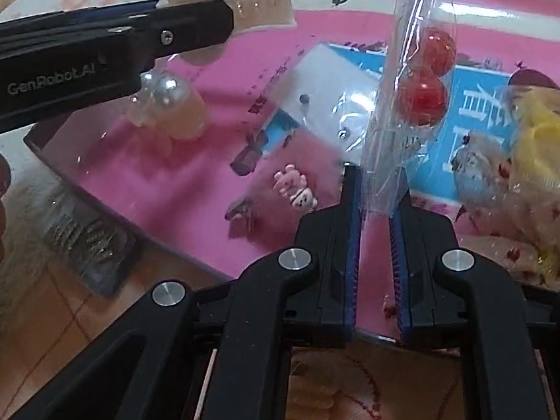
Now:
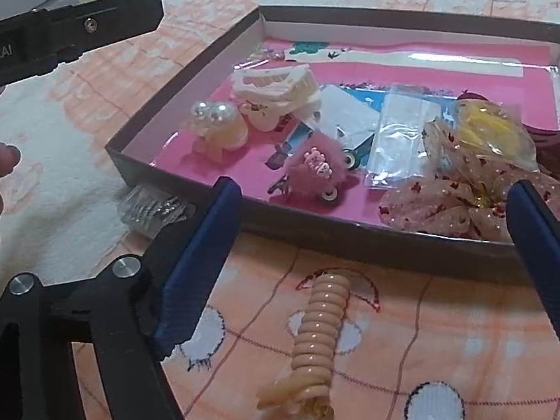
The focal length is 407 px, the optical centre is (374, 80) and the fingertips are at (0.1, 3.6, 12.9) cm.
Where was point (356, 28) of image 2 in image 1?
out of view
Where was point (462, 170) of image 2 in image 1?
[522, 223]
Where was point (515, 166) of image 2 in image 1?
out of view
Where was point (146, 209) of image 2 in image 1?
[66, 233]
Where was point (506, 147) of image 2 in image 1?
out of view
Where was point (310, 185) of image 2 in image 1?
[283, 218]
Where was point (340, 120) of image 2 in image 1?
[337, 108]
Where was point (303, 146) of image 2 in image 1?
[279, 155]
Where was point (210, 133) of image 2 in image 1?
[154, 121]
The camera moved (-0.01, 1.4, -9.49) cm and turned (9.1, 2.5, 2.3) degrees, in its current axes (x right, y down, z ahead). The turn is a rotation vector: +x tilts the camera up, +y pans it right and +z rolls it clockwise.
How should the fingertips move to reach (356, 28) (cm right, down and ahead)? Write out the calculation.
Match in image 1: out of view, so can't triangulate
Estimated depth ≈ 38.4 cm
Right of the camera = (x - centre x) * depth / focal length = (356 - 374) * 38.4 / 407 = -1.7 cm
Down from the camera = (y - centre y) * depth / focal length = (28 - 80) * 38.4 / 407 = -4.9 cm
Offset = (right, down, depth) - fingertips = (-1.7, -4.9, 38.4) - (0.1, 3.6, 12.9) = (-1.8, -8.5, 25.5) cm
Between the fingers? no
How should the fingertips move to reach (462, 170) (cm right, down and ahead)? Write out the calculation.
Match in image 1: (522, 223)
Lens distortion: large, but it has little effect on this depth
With the camera's turn undone = (522, 223) rotated by (-9.1, -2.5, -2.3) degrees = (519, 291)
Parallax in y = 291 - 170 = 121 px
Pixels from centre = 291 - 80 = 211 px
Depth = (focal length * move down - pixels from centre * move ahead) / parallax = (407 * 1.4 - 211 * (-9.49)) / 121 = (569.8 - (-2002.39)) / 121 = 2572.19 / 121 = 21.3 cm
Right of the camera ≈ 4.8 cm
Down from the camera ≈ 4.9 cm
Offset = (right, down, depth) - fingertips = (4.8, 4.9, 21.3) - (0.1, 3.6, 12.9) = (4.7, 1.3, 8.4) cm
Between the fingers? no
